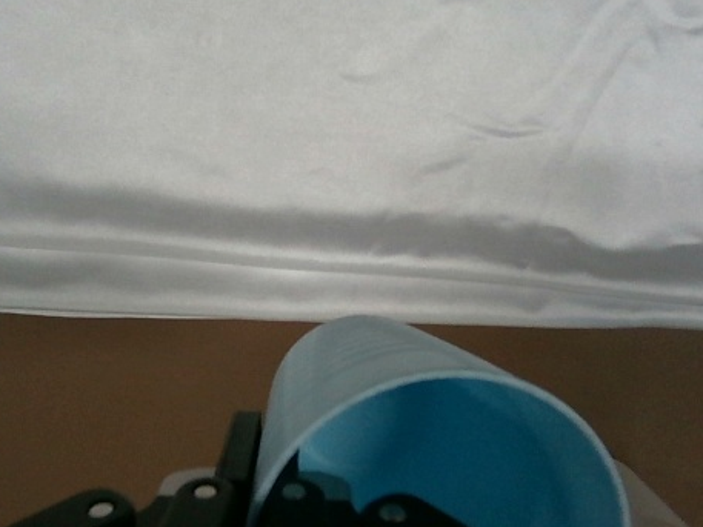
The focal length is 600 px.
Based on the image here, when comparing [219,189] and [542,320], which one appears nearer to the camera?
[219,189]

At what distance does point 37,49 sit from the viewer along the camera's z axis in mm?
310

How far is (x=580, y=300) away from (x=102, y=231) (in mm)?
289

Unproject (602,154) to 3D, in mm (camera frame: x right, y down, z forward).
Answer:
(146, -64, 359)

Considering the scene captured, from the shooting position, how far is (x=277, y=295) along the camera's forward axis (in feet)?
1.171

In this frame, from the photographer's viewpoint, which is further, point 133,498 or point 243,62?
point 133,498

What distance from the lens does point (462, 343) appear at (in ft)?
1.263

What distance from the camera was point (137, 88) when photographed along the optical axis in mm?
321

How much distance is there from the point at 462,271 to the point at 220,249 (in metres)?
0.144

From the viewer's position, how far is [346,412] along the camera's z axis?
0.654 ft

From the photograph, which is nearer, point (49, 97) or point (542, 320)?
point (49, 97)

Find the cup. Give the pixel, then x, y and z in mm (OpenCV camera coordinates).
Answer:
[468,461], at (35, 60, 188)

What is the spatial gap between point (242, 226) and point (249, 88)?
0.079 meters

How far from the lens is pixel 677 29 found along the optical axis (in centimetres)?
34.8

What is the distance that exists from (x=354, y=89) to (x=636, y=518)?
11.03 inches

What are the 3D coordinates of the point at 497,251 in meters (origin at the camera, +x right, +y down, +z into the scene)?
(0.086, -0.008, 0.364)

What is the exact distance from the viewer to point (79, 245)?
33.4 centimetres

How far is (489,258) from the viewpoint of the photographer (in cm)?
36.4
